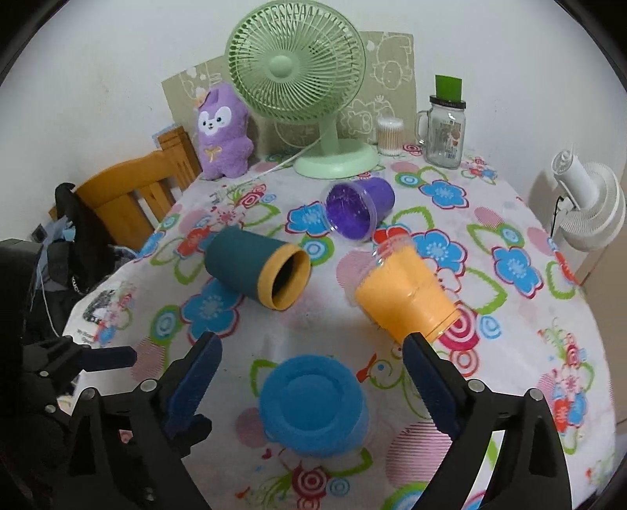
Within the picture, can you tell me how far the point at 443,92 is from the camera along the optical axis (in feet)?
0.974

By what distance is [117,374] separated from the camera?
0.675 ft

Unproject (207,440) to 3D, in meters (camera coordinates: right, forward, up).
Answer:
(-0.092, 0.158, -0.151)

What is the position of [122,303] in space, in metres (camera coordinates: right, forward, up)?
(-0.290, 0.285, -0.054)

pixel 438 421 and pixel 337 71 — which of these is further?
pixel 337 71

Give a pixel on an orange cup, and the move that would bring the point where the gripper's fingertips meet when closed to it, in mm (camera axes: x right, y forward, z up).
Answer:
(407, 302), offset (68, 35, 12)

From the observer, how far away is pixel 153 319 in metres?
0.258

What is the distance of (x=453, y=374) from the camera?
75mm

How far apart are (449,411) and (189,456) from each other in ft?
0.700

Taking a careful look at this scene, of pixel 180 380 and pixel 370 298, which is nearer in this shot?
pixel 180 380

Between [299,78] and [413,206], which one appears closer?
[299,78]

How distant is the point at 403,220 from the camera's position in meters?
0.305

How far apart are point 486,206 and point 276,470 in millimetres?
434

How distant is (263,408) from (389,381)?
11.3 cm

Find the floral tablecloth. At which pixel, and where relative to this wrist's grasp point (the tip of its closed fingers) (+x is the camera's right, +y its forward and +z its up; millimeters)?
(510, 334), offset (196, 43, -28)

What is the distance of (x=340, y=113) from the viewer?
0.465 meters

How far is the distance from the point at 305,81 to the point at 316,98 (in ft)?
0.105

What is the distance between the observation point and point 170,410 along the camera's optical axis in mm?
62

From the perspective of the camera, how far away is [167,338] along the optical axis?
0.775ft
